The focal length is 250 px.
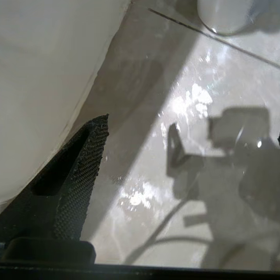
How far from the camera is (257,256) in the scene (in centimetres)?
27.6

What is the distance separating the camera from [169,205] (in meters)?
0.29

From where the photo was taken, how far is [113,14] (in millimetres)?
284

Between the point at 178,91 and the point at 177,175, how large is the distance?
0.10 m

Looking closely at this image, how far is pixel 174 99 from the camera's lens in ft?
0.95

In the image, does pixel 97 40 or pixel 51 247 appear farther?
pixel 97 40

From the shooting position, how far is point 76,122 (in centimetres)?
31.9

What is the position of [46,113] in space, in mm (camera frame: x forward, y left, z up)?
(263, 93, 26)

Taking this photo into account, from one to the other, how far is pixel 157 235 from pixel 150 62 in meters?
0.20

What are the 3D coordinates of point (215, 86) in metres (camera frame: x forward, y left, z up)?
(0.276, -0.086, 0.061)

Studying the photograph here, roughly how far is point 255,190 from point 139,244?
150mm

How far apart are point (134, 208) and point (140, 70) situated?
16.4 centimetres

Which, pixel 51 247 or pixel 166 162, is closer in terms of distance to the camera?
pixel 51 247

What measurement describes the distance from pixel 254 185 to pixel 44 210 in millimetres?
253

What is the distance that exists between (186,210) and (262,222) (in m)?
0.09

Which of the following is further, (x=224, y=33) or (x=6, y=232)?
(x=224, y=33)

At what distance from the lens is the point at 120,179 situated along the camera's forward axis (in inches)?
12.08

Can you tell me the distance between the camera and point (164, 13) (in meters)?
0.28

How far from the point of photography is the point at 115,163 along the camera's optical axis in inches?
12.18

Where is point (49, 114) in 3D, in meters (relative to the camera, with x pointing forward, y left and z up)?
(0.267, 0.091, 0.026)

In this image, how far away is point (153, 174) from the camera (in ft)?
0.97
